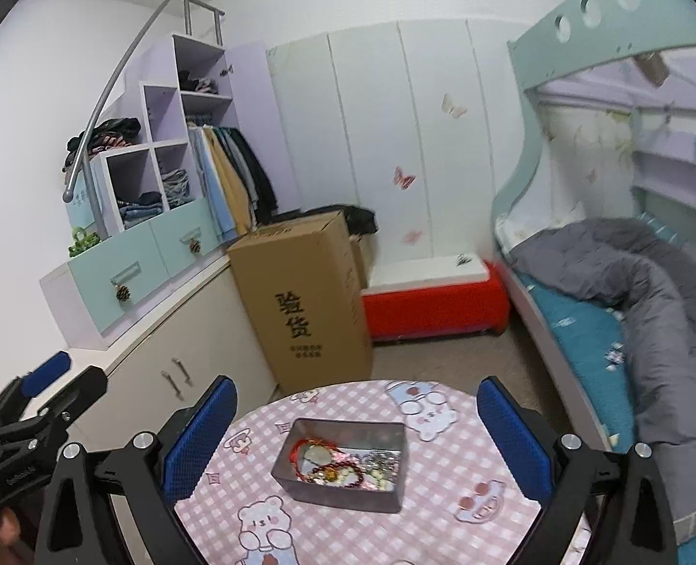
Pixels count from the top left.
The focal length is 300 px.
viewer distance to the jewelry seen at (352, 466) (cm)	32
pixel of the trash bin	Not visible
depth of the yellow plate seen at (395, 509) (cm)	No yellow plate visible
